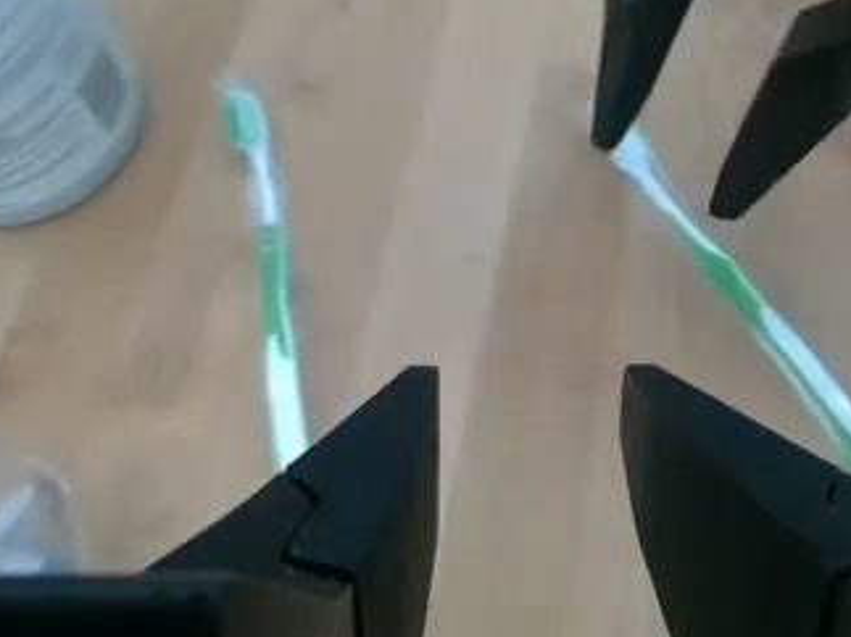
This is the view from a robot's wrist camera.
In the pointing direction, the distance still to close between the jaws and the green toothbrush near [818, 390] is 17.2cm.
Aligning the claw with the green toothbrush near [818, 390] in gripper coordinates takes 12.2cm to the right and 9.7cm down.
